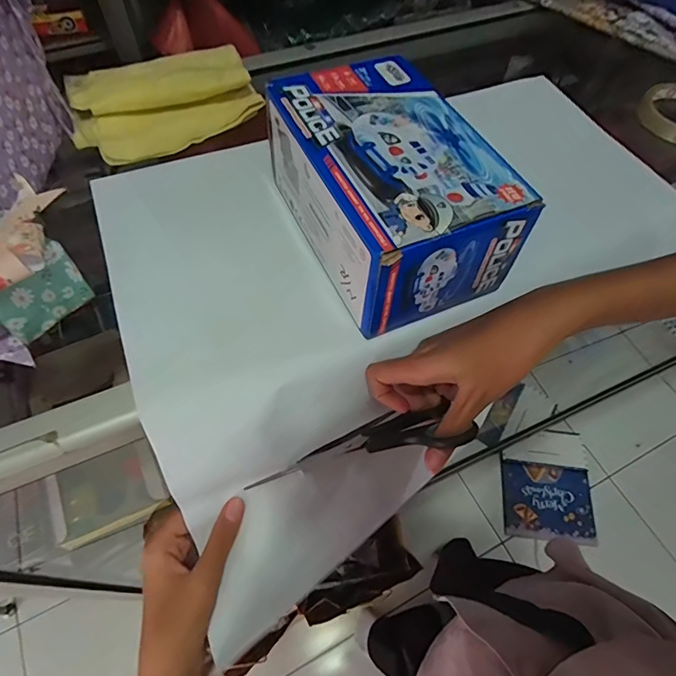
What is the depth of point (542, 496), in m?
1.313
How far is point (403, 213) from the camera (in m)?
0.300
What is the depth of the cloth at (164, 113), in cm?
43.6
